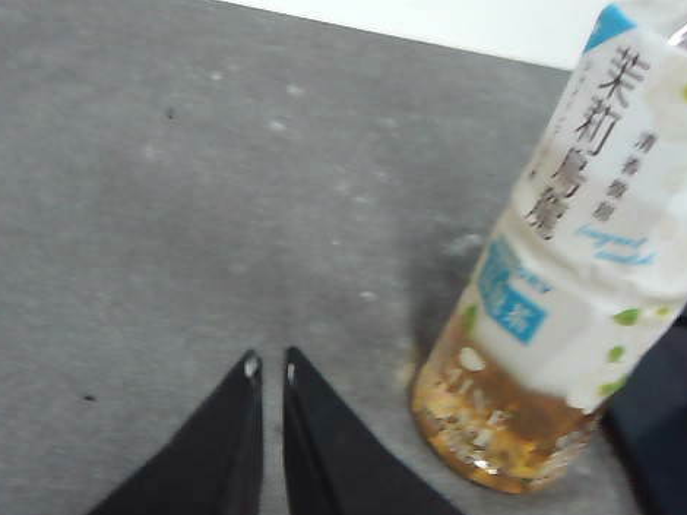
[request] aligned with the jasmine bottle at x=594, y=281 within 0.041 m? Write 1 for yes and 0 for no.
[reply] 0
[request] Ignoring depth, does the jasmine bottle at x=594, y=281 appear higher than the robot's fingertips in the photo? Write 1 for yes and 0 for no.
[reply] 1
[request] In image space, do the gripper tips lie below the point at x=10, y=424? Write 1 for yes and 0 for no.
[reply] 0
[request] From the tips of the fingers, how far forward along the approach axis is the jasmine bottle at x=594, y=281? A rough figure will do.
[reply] approximately 7 cm
